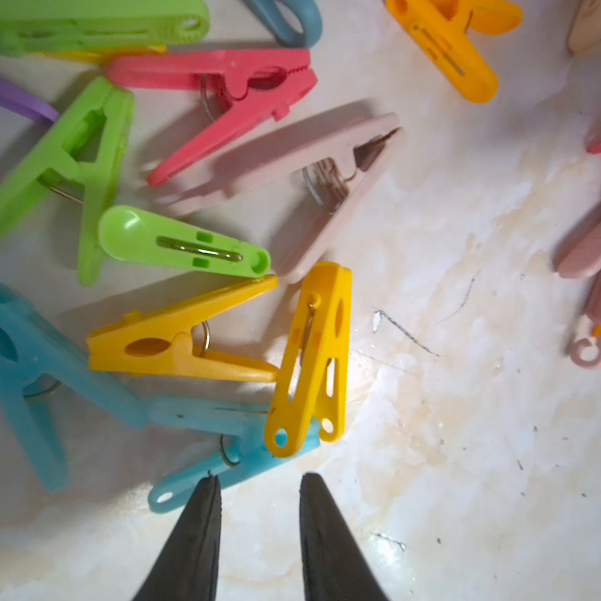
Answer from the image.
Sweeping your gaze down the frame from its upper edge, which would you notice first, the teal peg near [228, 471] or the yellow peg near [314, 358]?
The yellow peg
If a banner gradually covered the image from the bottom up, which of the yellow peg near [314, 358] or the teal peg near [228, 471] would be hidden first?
The teal peg
